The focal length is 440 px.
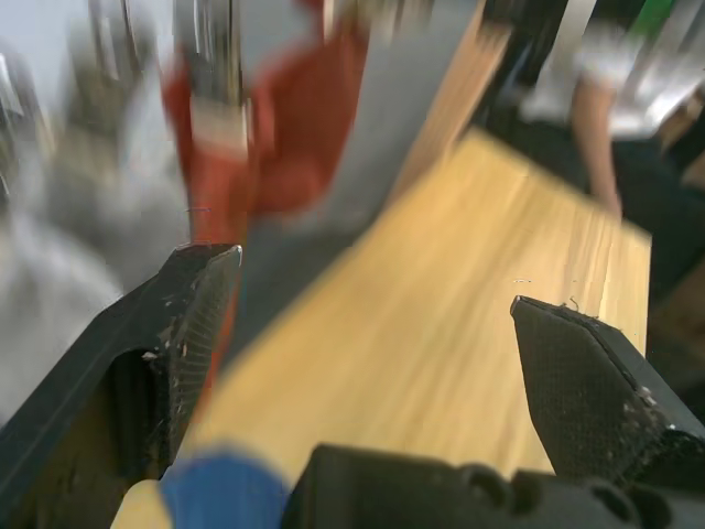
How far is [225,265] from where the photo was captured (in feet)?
0.292

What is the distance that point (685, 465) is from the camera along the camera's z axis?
2.40 inches

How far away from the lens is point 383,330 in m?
0.342

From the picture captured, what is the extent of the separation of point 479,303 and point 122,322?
343 mm

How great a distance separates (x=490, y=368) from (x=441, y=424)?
0.215 feet

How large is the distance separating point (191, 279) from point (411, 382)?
0.263 meters

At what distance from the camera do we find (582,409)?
7.7 centimetres

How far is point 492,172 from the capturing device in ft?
1.682

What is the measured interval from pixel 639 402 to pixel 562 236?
1.415 feet

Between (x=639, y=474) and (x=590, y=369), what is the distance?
18mm

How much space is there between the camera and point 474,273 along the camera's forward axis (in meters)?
0.399

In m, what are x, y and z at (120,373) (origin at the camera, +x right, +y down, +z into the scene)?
(-0.032, 0.015, 0.061)

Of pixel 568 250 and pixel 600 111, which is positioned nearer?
pixel 568 250

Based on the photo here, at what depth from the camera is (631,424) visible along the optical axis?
0.065 meters

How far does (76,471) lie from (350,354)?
0.273 m

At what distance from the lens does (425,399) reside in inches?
12.02

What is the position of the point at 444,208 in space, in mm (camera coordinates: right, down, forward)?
(101, -60, 460)

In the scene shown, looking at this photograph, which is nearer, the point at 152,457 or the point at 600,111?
the point at 152,457

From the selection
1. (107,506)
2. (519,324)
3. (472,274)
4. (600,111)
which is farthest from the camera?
(600,111)

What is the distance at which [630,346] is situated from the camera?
77 millimetres

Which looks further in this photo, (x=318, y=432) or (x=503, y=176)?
(x=503, y=176)

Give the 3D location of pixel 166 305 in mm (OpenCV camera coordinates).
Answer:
(-29, 6, 68)

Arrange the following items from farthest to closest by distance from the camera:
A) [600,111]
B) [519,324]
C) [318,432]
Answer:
[600,111]
[318,432]
[519,324]
